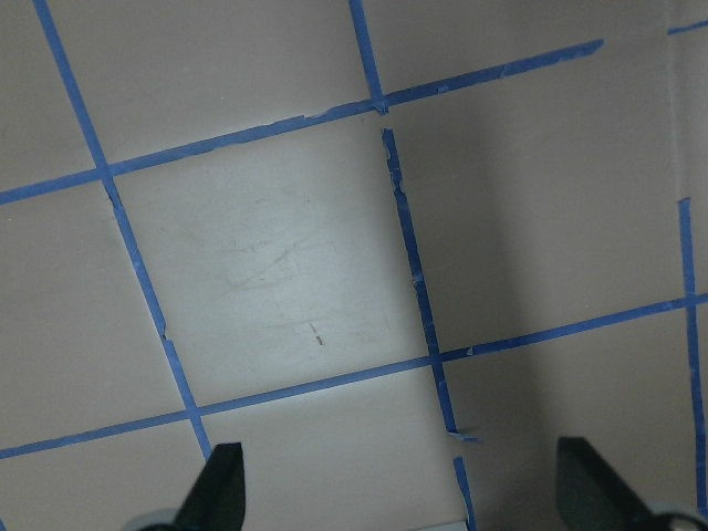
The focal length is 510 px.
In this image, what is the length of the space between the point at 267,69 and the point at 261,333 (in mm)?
230

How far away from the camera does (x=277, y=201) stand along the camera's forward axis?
1.443 feet

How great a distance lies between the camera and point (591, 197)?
0.442 m

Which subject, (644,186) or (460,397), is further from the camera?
(460,397)

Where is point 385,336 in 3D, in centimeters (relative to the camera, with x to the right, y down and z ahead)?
(2.5, 6.7, 47.7)

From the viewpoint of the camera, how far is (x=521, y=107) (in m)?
0.420

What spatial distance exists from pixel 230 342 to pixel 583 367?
1.099ft

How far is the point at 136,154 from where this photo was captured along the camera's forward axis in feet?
1.401

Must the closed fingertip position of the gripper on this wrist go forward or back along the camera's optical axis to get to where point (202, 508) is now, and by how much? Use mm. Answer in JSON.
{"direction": "back", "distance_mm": 49}

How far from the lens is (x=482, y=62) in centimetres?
41.0

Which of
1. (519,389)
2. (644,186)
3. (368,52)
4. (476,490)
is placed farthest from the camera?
(476,490)

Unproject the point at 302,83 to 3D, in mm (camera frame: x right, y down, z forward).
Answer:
(-45, -146, 413)

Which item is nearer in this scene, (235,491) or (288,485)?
(235,491)

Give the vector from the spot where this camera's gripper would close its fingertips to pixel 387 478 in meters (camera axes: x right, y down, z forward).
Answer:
(0.018, 0.159, 0.360)

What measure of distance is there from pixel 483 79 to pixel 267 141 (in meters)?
0.184

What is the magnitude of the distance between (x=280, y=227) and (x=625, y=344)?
340 mm

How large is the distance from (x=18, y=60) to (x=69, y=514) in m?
0.442

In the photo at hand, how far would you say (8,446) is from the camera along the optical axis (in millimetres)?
505

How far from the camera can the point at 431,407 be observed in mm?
498

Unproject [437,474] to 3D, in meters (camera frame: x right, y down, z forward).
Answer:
(0.080, 0.213, 0.520)

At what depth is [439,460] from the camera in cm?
51.5

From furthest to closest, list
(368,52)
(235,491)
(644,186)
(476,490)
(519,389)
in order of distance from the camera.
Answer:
1. (476,490)
2. (519,389)
3. (644,186)
4. (368,52)
5. (235,491)

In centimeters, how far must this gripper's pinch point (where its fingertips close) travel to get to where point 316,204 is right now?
30.5

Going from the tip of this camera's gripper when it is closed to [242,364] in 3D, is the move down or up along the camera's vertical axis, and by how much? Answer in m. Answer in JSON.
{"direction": "down", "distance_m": 0.036}

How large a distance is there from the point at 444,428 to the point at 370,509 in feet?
0.394

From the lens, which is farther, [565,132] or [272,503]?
[272,503]

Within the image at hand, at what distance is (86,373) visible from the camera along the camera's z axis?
0.483 metres
